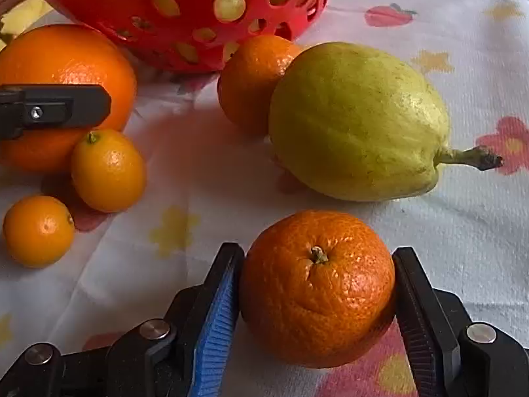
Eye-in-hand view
If the gripper is at the image centre, which way, right or left, must it move in the image to get away from the pear?
Left.
Suppose a robot must pull the pear, not push it, so it ends up further off-centre in the image. Which side of the pear should the gripper hold, left or right?
Right.
